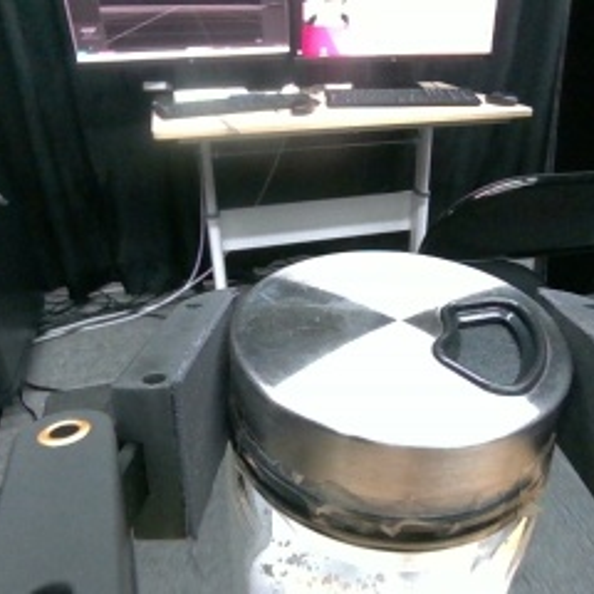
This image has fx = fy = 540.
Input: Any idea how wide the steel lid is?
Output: 0.046m
